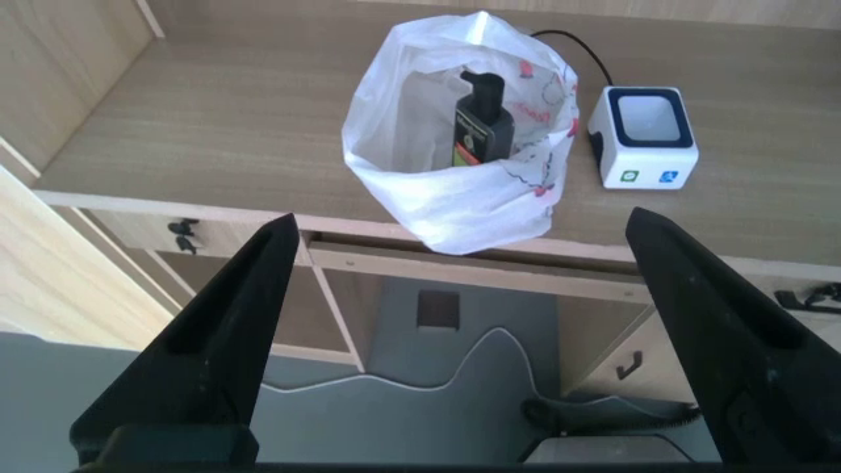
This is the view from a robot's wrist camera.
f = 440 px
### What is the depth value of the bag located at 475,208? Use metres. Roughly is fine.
Approximately 0.43 m

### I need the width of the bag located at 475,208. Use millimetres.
Approximately 255 mm

